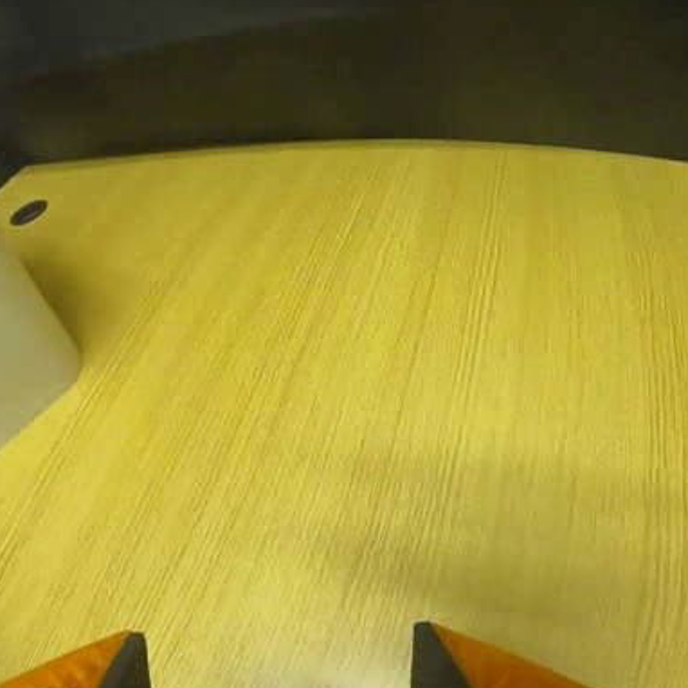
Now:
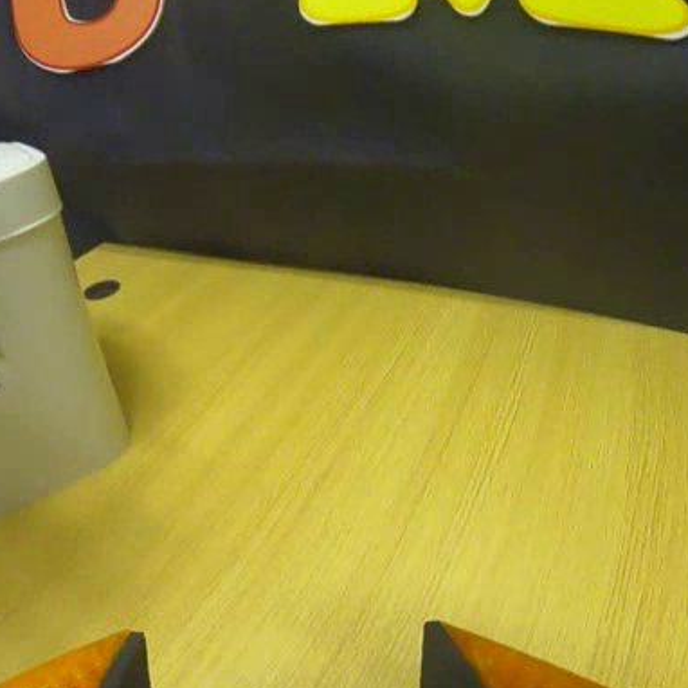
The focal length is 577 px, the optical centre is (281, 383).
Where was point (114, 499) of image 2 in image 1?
[77, 430]
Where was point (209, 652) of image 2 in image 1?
[211, 587]
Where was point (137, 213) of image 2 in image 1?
[50, 125]
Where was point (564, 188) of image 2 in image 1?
[502, 20]
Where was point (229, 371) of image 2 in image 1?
[174, 267]
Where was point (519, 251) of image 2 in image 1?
[465, 93]
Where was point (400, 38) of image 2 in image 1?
out of view
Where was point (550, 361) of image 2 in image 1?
[522, 203]
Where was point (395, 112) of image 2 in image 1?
out of view
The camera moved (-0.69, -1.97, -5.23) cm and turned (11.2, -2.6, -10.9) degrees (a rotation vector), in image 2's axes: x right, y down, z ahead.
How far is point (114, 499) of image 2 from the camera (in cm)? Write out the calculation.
In image 1: (77, 430)
Lens distortion: too large to triangulate
Estimated depth ≈ 45.3 cm
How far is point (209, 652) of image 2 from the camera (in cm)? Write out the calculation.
In image 1: (211, 587)
Lens distortion: too large to triangulate
Estimated depth ≈ 33.2 cm
